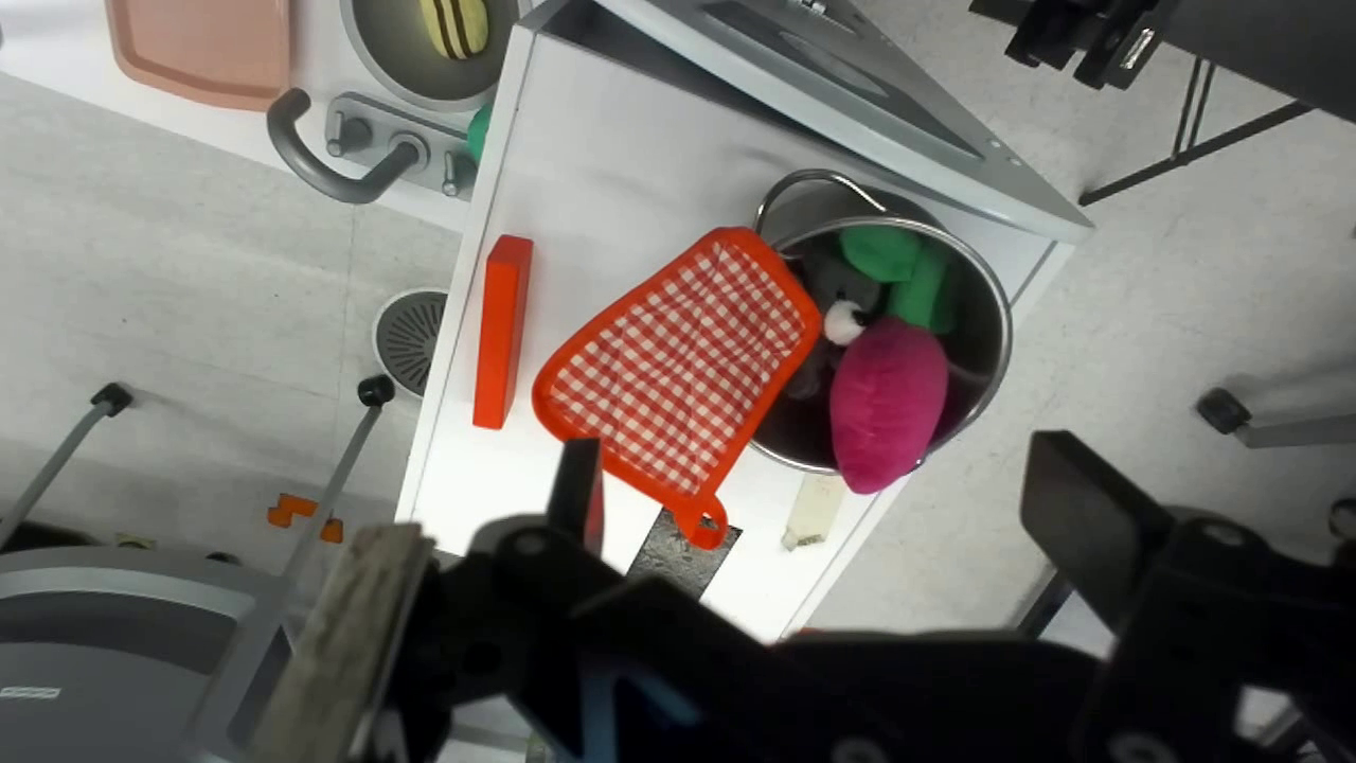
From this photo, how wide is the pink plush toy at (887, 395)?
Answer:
About 1.7 in.
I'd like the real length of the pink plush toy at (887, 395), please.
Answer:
About 2.8 in.
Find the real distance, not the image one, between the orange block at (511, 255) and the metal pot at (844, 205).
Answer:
About 5.7 in.
